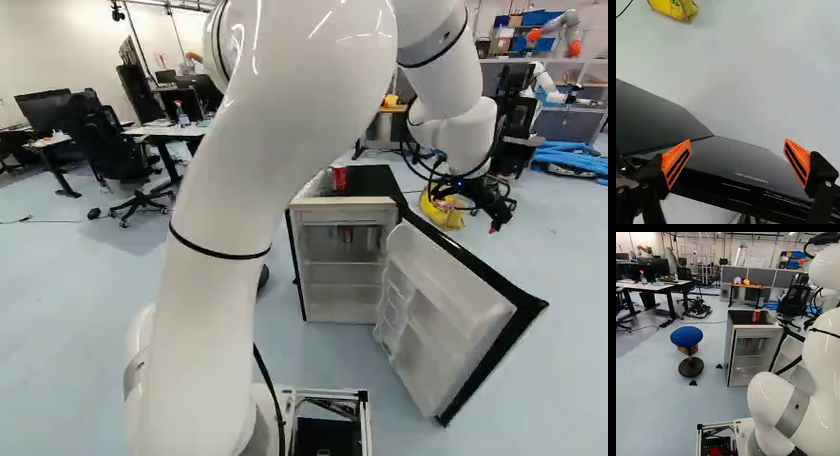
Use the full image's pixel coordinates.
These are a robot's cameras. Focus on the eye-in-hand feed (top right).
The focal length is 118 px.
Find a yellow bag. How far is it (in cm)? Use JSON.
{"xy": [672, 4], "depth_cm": 98.6}
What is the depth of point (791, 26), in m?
1.11
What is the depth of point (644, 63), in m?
1.09
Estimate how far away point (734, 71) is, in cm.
106.8
